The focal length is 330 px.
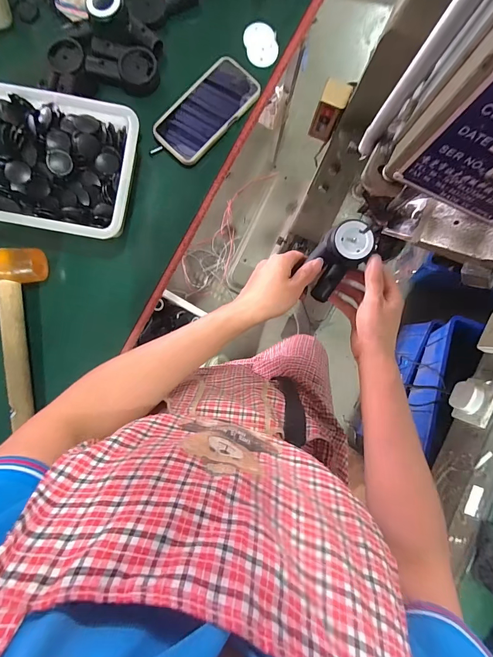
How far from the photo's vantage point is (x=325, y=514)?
25.4 cm

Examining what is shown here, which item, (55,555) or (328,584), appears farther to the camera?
(328,584)

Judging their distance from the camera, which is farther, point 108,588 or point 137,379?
point 137,379

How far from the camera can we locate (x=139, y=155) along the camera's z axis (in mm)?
491

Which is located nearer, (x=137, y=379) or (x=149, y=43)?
(x=137, y=379)

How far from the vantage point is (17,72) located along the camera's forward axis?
1.867 ft

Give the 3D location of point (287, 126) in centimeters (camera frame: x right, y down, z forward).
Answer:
(15.6, -76.6, 124.4)

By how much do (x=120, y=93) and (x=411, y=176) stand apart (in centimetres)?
50.8

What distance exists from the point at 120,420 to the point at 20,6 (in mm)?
660

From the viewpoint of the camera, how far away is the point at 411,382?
1.106 meters

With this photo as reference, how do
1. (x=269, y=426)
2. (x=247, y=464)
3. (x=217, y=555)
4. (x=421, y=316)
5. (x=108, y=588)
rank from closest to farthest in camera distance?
1. (x=108, y=588)
2. (x=217, y=555)
3. (x=247, y=464)
4. (x=269, y=426)
5. (x=421, y=316)

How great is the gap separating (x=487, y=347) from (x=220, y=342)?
55.8 centimetres

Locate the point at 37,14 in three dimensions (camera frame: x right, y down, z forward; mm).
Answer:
(-330, -496, 519)

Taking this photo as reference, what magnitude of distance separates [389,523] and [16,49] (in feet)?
2.861

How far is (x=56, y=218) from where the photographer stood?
0.450m

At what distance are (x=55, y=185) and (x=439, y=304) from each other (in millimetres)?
1216

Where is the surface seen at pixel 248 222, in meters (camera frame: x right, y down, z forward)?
(0.008, -0.437, 1.351)

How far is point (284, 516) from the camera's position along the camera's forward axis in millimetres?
237

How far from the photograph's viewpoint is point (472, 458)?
575 millimetres

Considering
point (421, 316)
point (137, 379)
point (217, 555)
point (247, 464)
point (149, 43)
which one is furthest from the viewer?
point (421, 316)

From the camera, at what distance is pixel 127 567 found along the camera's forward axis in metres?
0.168

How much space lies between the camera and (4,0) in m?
0.490

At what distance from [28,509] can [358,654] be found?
0.200 meters
